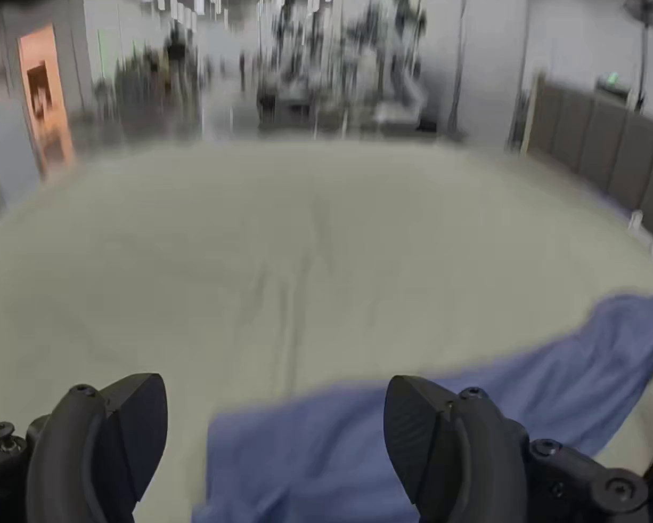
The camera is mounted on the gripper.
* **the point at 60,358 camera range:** 0.24 m
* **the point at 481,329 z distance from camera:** 0.34 m
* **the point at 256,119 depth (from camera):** 3.89 m
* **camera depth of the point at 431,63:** 3.41 m
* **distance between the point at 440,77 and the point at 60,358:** 4.36 m
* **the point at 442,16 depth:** 2.85 m
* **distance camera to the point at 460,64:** 2.88 m
